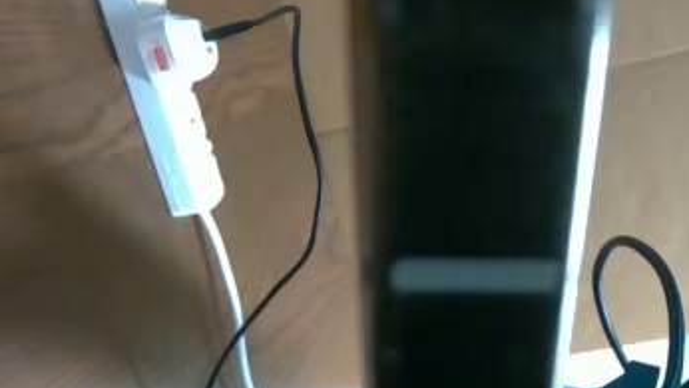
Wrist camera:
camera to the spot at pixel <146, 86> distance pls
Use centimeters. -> 52.7
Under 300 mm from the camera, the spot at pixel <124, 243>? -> no
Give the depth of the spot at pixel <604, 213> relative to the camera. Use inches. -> 34.5
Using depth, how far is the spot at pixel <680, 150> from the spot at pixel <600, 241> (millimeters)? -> 169
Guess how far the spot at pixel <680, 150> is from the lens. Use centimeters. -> 83.3
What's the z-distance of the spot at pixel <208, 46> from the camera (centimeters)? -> 53.7
